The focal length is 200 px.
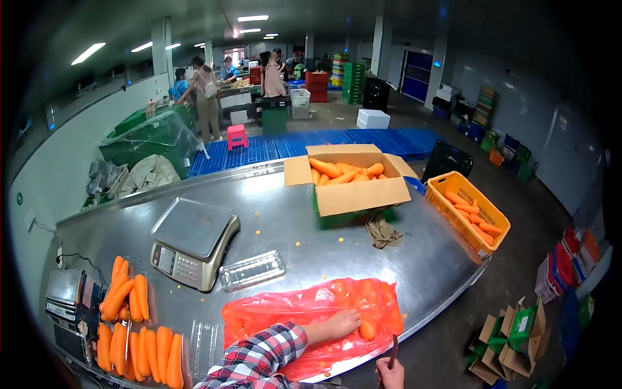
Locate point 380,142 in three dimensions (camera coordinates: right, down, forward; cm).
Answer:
(107.3, -85.5, 307.7)

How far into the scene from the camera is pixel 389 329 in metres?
0.46

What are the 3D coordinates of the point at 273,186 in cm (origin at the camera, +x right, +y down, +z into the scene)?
(-23.0, -4.7, 109.0)

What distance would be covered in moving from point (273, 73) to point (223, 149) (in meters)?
1.50

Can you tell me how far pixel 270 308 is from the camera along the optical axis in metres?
0.54

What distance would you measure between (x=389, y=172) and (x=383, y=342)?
841 millimetres

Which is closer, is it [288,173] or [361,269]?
[361,269]

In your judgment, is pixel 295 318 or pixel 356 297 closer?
pixel 295 318

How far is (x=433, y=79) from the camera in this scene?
522.2 cm

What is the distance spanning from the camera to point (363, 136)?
3.30m

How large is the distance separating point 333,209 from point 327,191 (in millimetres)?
80

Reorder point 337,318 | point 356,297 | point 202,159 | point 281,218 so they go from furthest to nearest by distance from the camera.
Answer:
1. point 202,159
2. point 281,218
3. point 356,297
4. point 337,318

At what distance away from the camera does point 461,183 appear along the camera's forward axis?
1132 mm

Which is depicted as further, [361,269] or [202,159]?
[202,159]

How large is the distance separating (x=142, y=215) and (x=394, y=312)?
1.28m

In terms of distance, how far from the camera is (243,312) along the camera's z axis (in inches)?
19.81

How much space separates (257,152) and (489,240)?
2.67 metres

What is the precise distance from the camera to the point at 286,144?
279.3 centimetres

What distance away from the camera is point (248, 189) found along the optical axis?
3.426ft

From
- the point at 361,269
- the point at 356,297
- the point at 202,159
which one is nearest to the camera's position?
the point at 356,297

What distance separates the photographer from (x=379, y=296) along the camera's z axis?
56.6 centimetres

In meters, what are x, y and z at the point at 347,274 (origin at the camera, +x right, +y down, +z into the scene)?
(0.119, 0.289, 0.681)

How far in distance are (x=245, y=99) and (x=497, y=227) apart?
4300mm
